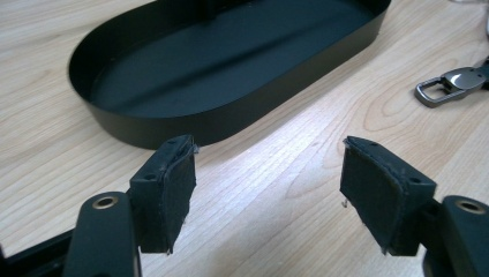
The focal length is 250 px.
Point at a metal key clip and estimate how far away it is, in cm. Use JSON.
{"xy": [463, 81], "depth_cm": 17.7}
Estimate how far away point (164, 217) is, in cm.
7.0
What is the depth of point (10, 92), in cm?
20.0
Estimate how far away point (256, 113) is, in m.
0.169
